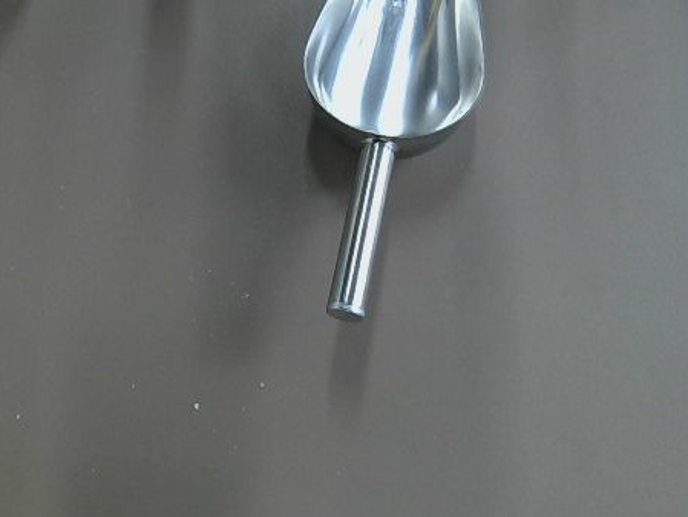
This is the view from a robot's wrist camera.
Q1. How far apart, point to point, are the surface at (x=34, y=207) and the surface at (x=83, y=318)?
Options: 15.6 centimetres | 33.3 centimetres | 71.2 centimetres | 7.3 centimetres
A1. 7.3 centimetres

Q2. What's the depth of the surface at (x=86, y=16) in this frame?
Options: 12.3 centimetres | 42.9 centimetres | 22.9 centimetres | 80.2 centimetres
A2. 42.9 centimetres

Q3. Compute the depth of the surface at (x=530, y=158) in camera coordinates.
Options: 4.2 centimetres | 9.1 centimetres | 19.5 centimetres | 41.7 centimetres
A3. 41.7 centimetres

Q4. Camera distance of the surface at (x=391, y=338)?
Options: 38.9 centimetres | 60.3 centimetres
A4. 38.9 centimetres

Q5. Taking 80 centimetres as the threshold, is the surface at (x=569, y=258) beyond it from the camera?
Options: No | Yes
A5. No

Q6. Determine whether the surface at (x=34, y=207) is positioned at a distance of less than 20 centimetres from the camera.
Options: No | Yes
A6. No

